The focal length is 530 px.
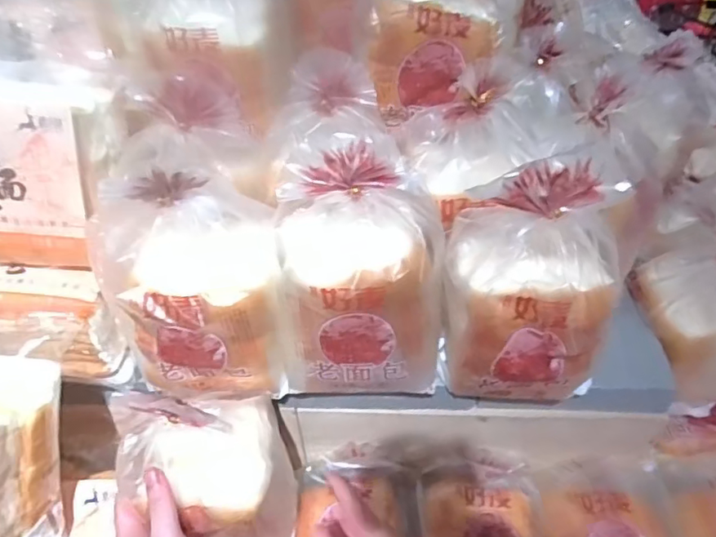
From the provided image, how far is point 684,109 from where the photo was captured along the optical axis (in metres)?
0.585

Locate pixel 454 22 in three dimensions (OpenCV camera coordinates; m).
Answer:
(0.087, -0.223, 0.485)

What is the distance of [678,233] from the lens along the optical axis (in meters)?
0.659

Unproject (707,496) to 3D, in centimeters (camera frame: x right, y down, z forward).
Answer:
(37.4, 24.4, 57.2)

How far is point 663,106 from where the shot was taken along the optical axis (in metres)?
0.583

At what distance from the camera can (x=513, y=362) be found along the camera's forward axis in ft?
1.459

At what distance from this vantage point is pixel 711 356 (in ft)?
1.888

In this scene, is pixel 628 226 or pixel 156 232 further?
pixel 628 226

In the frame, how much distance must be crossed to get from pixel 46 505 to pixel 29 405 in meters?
0.101

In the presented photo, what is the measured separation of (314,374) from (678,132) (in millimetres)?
472

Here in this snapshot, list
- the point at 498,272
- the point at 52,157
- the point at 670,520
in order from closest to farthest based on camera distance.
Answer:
the point at 498,272, the point at 52,157, the point at 670,520

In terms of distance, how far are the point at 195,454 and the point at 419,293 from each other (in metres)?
0.236

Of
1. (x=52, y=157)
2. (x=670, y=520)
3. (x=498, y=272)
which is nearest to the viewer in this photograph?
(x=498, y=272)

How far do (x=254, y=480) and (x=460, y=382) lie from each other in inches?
8.10

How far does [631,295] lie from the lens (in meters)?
0.617

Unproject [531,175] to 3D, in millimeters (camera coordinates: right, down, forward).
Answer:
(123, -66, 381)

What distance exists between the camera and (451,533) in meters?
0.573

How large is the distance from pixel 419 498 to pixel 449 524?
43mm

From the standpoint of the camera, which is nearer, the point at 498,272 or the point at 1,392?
the point at 498,272

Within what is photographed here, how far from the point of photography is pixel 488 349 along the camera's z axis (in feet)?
1.471

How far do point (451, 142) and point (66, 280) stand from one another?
0.403 meters

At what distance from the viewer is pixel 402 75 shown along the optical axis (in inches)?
20.39

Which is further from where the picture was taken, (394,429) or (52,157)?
(394,429)
